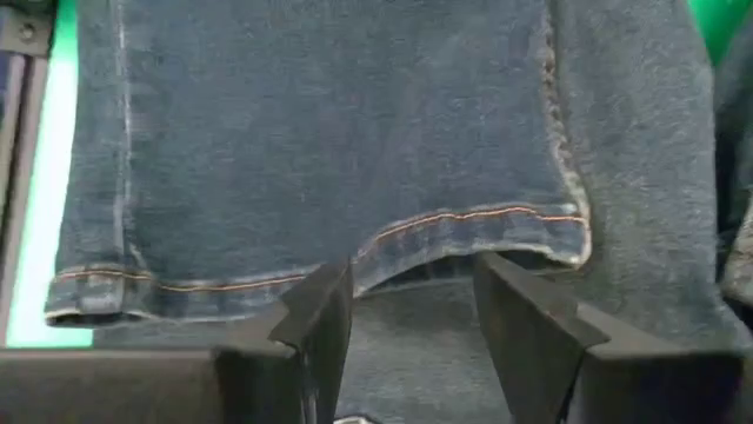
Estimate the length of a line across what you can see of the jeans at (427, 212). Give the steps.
Actual size ≈ 22.6 cm
Edges: (66, 212), (715, 212)
Size in pixels = 715 - 66 = 649 px
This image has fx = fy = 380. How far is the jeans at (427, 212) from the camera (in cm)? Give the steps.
Depth = focal length × actual size / size in pixels = 380 × 22.6 / 649 = 13.2 cm
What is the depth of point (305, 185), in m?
0.156
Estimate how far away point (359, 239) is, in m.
0.147
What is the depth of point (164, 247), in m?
0.149
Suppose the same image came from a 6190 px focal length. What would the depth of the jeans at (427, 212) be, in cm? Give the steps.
Depth = focal length × actual size / size in pixels = 6190 × 22.6 / 649 = 215.6 cm
